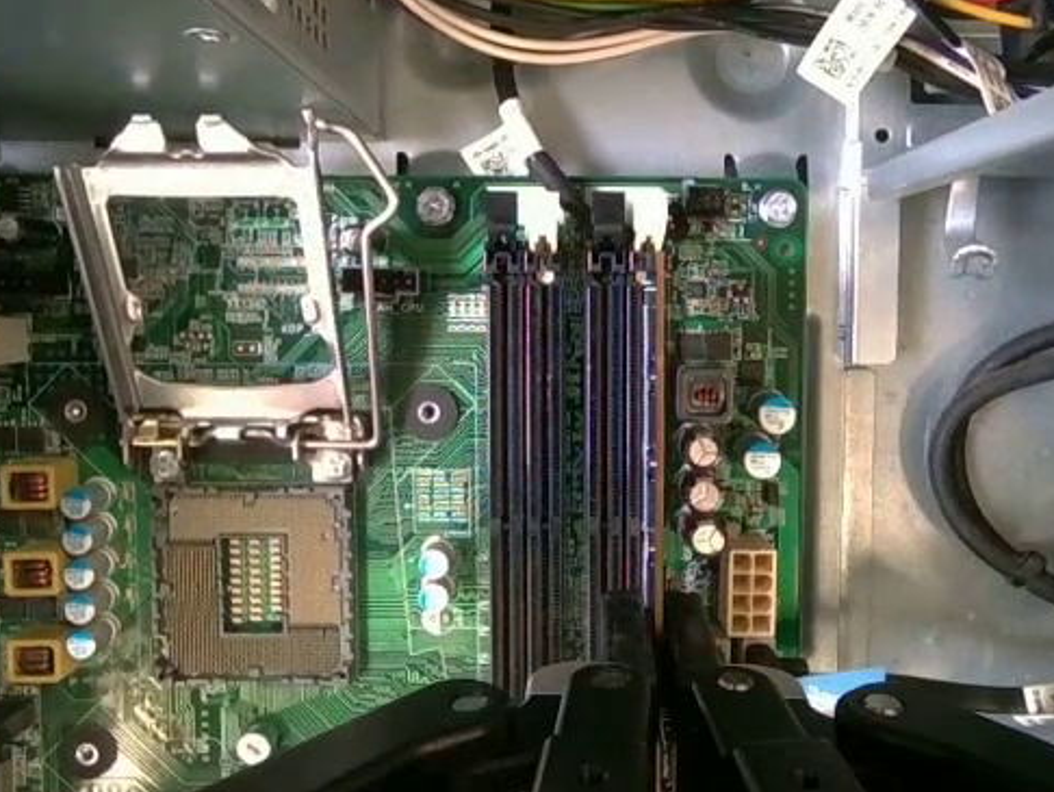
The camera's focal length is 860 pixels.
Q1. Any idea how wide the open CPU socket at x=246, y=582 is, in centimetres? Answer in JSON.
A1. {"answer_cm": 4.0}

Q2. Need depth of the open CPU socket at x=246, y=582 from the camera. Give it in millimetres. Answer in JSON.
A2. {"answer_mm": 182}

